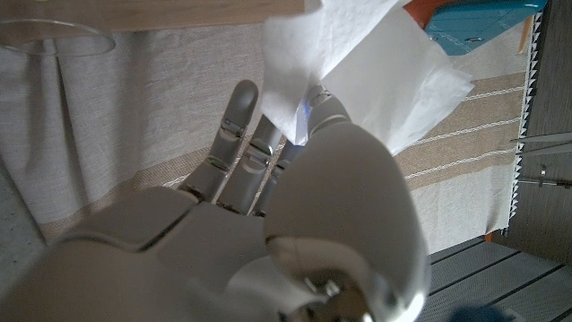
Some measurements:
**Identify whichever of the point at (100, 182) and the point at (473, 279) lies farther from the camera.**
the point at (473, 279)

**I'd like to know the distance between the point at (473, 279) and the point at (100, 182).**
211.3cm

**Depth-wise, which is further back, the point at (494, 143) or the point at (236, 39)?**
the point at (494, 143)

